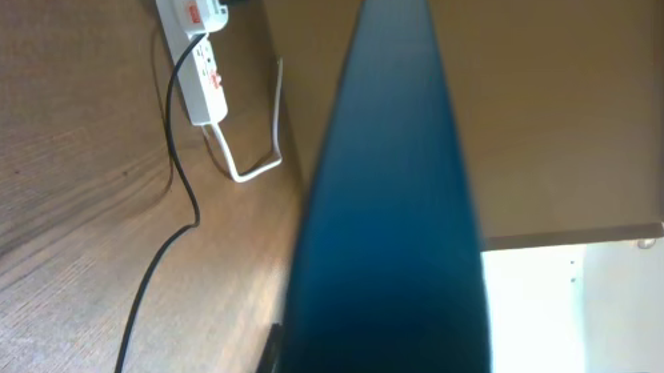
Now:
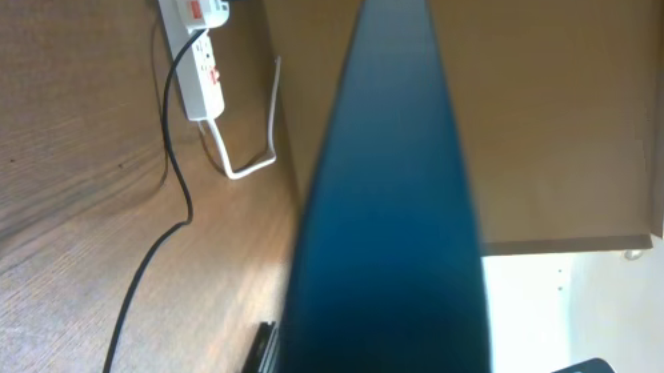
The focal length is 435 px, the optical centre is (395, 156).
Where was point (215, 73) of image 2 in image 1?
[217, 78]
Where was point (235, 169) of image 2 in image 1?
[241, 172]
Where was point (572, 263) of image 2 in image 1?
[584, 253]
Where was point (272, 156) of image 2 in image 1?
[278, 158]
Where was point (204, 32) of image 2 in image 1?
[204, 37]
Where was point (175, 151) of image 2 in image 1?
[179, 156]
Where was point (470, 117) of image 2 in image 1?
[475, 112]
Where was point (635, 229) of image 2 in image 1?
[646, 219]
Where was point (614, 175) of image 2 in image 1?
[623, 164]
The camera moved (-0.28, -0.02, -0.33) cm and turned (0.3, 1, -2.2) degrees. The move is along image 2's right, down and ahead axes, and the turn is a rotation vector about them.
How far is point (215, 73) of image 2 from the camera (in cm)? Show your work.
In image 1: (217, 78)
Lens distortion: small
With the camera's turn undone = (217, 78) rotated by (-0.3, -1, 2.2) degrees = (211, 73)
Disparity in x = 211 - 215 = -4 px, too small to triangulate
Depth ~ 51.7 cm
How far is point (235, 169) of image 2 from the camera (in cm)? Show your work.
In image 1: (241, 172)
Lens distortion: small
With the camera's turn undone = (241, 172) rotated by (-0.3, -1, 2.2) degrees = (232, 168)
Disparity in x = 232 - 235 = -3 px, too small to triangulate
Depth ~ 61.5 cm
